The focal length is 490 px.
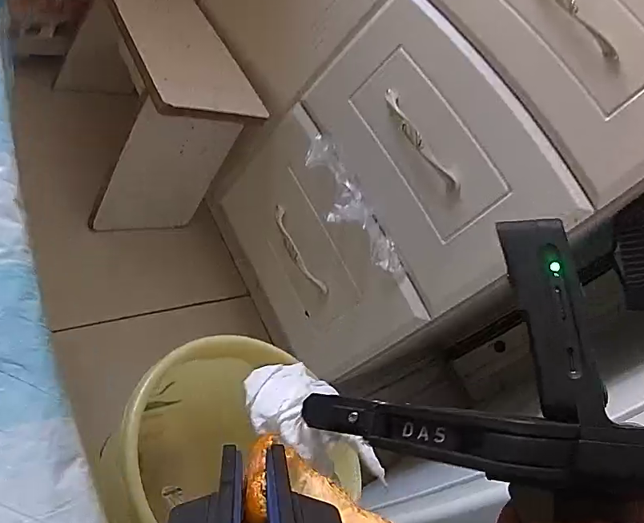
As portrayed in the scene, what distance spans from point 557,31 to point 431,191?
226mm

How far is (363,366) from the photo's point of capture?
623 millimetres

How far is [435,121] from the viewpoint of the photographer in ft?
1.692

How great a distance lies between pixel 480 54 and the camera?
476 millimetres

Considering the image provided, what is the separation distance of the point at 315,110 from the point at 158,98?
0.658 feet

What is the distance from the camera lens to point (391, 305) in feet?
1.874

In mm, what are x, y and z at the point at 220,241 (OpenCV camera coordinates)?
(-173, -36, 838)

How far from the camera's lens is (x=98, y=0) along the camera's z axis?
655mm

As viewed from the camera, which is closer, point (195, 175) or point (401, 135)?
point (401, 135)

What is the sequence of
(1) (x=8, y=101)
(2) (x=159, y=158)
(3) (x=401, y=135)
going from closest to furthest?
1. (1) (x=8, y=101)
2. (3) (x=401, y=135)
3. (2) (x=159, y=158)

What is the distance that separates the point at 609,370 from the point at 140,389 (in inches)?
19.75

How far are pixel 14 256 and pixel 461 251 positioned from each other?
17.49 inches

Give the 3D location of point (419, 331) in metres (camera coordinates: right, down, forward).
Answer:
(0.117, 0.081, 0.578)

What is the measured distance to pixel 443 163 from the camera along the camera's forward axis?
1.689 ft

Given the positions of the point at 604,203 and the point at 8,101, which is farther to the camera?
the point at 604,203

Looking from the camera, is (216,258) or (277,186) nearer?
(277,186)

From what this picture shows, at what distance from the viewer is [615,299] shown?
2.738 ft

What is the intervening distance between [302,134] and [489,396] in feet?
2.387

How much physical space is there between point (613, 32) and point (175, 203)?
63.4 cm

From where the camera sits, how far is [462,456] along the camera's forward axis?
15.9 cm

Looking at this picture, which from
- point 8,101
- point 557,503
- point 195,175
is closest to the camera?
point 557,503

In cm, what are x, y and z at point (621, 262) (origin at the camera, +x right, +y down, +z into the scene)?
(32.9, -1.2, 47.0)

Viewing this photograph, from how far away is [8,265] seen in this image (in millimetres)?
142
